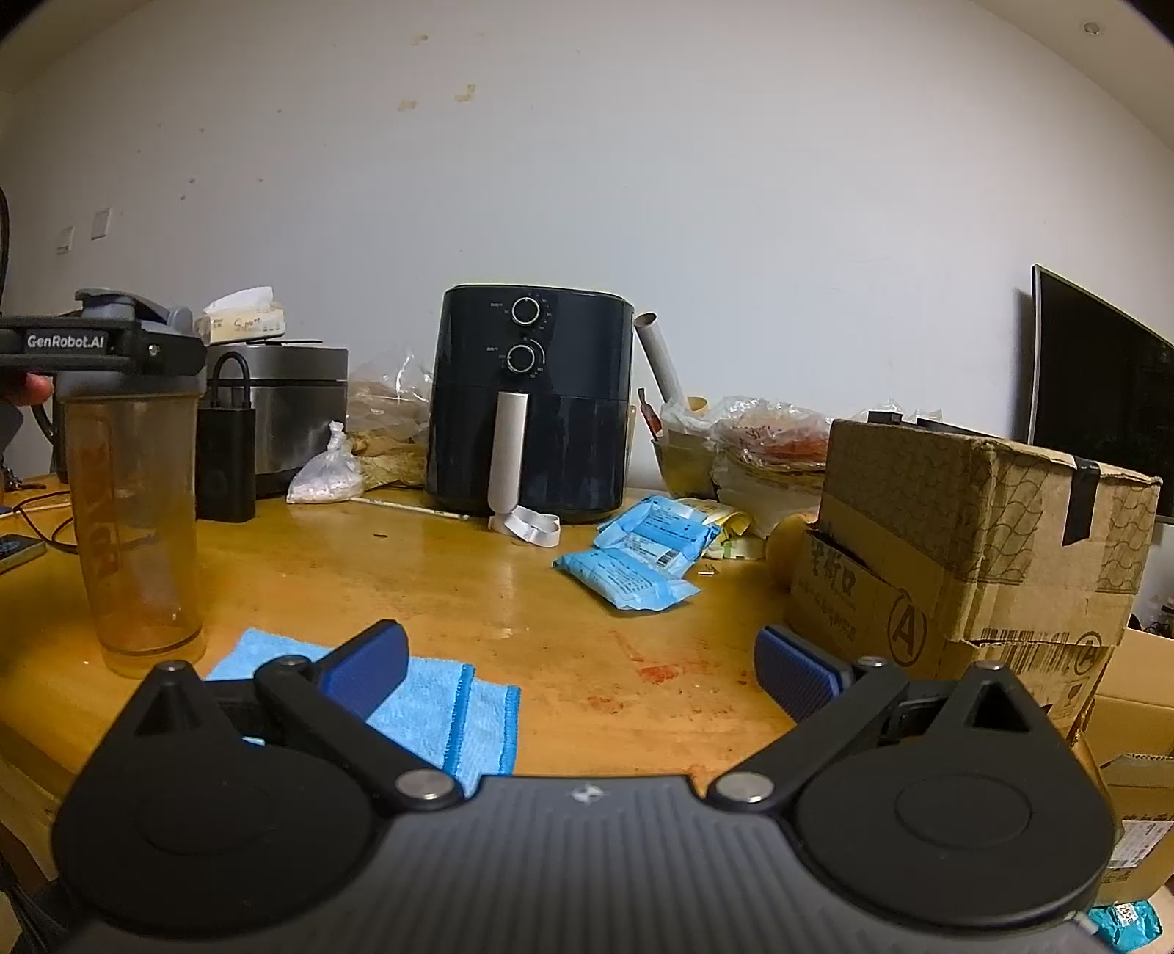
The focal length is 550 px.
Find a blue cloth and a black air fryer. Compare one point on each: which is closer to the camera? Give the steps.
Blue cloth: at (458, 720), depth ≈ 23.6 cm
Black air fryer: at (552, 346), depth ≈ 63.3 cm
Comparison: 23.6 < 63.3
Answer: blue cloth
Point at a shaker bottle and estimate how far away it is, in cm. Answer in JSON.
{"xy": [128, 425], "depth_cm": 19.5}
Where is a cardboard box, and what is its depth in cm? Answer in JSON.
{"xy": [1009, 541], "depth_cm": 18.1}
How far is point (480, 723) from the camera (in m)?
0.239
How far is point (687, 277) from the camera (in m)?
1.045
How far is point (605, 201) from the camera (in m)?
1.019
